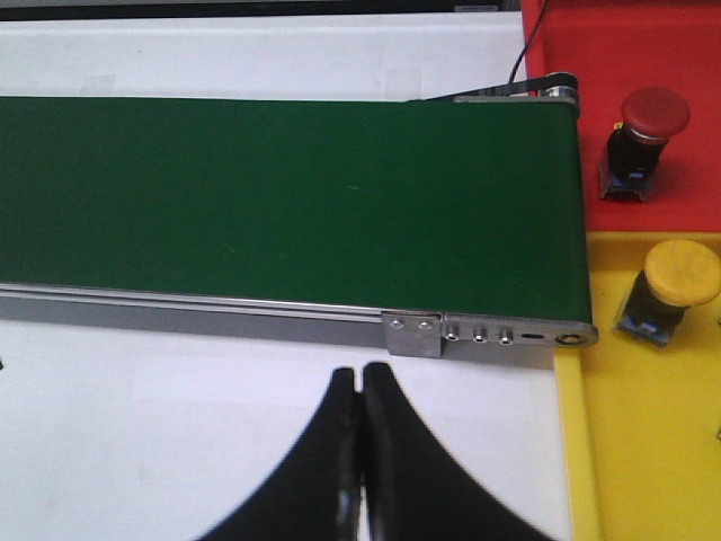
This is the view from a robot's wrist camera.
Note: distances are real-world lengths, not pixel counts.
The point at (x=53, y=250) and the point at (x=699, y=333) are 40.8 centimetres apart.
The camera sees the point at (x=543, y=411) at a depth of 34.2 centimetres.
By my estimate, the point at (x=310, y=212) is 34.5 centimetres from the camera.
